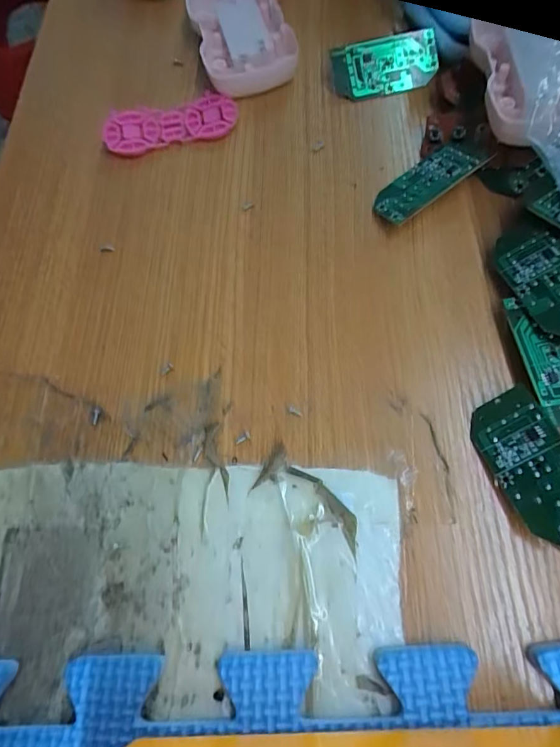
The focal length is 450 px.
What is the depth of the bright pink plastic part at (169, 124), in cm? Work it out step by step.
Opposite edges: (102, 139), (238, 110)
Actual size ≈ 8.0 cm
Apparent size = sqrt((238 - 102)^2 + (139 - 110)^2) = 139 px
Distance from the camera = focal length * actual size / apparent size = 450 * 8.0 / 139 = 25.9 cm
